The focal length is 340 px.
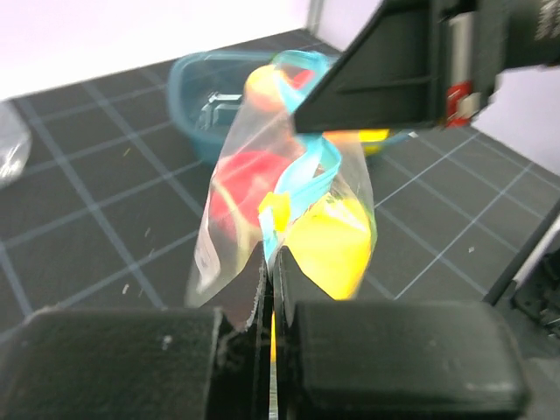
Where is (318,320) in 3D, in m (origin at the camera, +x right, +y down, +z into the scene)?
(0.004, 0.011, 0.035)

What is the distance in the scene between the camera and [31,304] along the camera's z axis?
342 millimetres

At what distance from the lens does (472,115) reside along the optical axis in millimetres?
156

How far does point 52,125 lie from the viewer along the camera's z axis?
523 millimetres

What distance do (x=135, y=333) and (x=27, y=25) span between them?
0.694 m

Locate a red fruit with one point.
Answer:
(241,184)

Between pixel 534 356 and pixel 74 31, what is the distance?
0.805 metres

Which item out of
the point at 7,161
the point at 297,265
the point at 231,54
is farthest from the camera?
the point at 231,54

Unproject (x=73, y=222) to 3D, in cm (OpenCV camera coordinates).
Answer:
(-25.0, 1.3, 41.2)

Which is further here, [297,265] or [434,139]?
[434,139]

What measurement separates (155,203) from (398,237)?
327 millimetres

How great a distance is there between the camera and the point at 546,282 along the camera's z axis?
1.409ft

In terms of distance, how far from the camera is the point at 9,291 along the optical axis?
0.347m

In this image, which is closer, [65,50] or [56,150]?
[56,150]

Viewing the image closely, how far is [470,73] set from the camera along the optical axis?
5.88 inches

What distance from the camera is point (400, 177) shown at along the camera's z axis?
54.8cm

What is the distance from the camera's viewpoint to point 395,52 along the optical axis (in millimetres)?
169

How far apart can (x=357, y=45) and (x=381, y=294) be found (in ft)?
0.993
